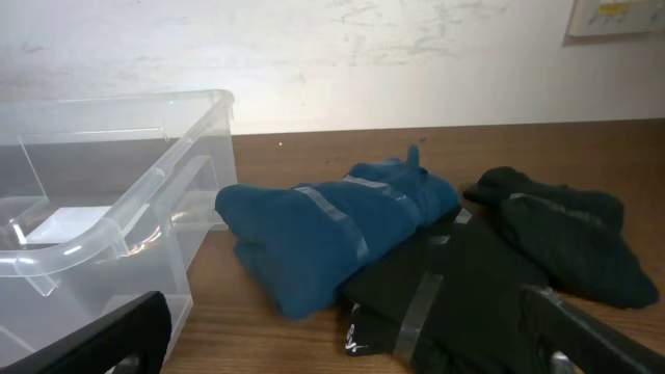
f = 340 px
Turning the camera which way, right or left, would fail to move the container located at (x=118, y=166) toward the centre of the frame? right
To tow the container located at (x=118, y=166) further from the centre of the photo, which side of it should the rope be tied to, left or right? left
